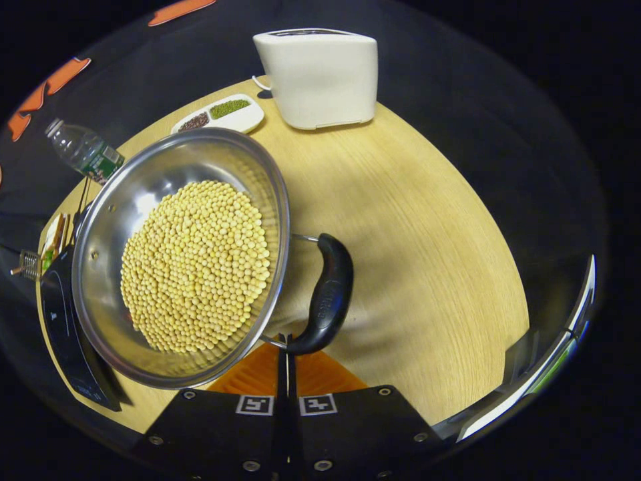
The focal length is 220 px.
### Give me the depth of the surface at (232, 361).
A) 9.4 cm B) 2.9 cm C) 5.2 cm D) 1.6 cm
A)

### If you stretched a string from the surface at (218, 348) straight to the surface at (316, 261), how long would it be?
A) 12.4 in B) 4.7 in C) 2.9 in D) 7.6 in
B)

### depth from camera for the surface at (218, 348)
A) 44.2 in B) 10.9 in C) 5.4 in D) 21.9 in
C)

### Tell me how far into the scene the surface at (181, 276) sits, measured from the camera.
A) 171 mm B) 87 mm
A)

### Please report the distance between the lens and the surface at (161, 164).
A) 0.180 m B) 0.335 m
A)

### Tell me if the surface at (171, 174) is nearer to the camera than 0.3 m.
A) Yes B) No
A)

